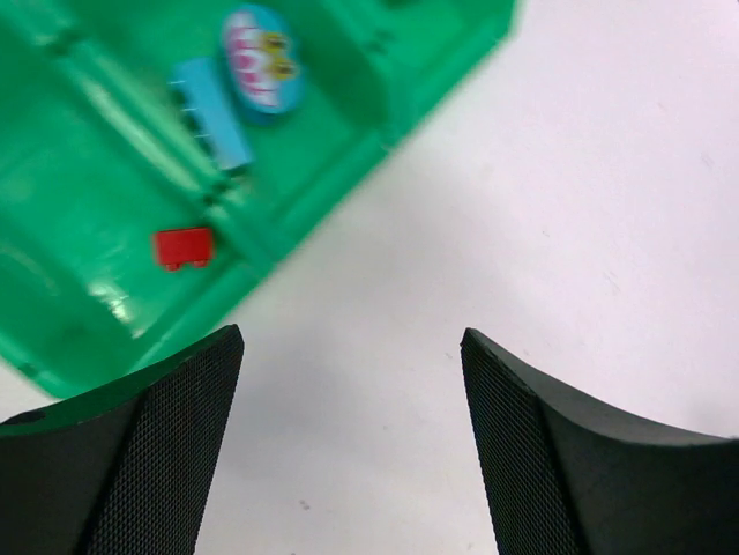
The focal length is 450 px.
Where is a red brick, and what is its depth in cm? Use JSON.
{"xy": [184, 246], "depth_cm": 26.2}
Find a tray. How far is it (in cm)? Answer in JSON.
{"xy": [69, 174], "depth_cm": 26.7}
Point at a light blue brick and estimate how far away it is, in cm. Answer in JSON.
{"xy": [211, 112], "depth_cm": 25.9}
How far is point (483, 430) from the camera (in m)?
0.123
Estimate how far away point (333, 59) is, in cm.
26.9
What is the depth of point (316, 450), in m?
0.340
